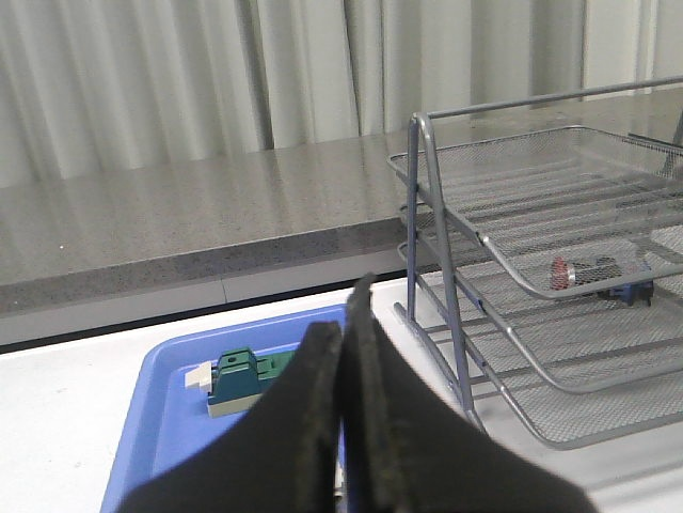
Q1. Give me the depth of point <625, 393>.
A1. 46.2 centimetres.

Q2. Locate a green-and-white block and estimate the distance from the camera (centimetres).
A2. <240, 376>, 50.5 centimetres

Q3. Estimate, in the real 3D scene, the distance from point <104, 57> to point <370, 83>.
A3. 58.3 centimetres.

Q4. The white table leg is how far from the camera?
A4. Not visible.

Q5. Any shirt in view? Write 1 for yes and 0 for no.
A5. 0

